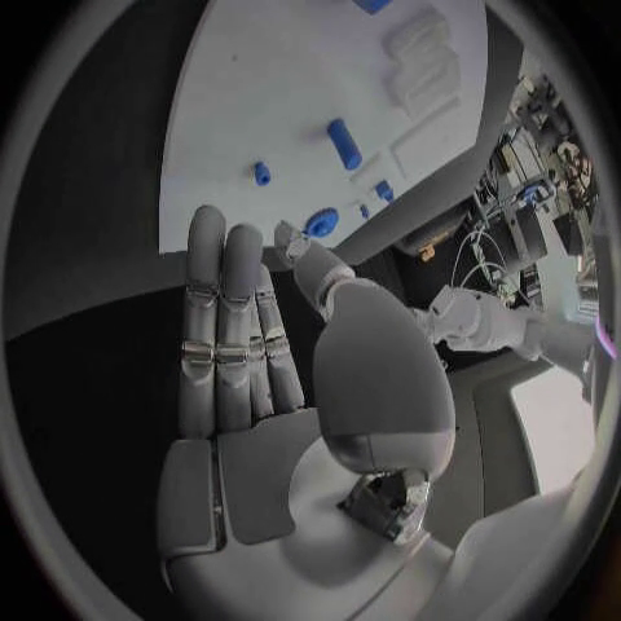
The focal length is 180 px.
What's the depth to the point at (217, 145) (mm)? approx. 103 millimeters
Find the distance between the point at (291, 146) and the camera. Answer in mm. approx. 136 millimeters
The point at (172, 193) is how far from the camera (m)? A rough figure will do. approx. 0.11 meters
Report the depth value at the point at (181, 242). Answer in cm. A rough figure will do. approx. 18 centimeters
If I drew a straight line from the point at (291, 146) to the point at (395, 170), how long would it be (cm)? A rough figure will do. approx. 19 centimeters
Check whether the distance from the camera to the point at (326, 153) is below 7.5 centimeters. nope
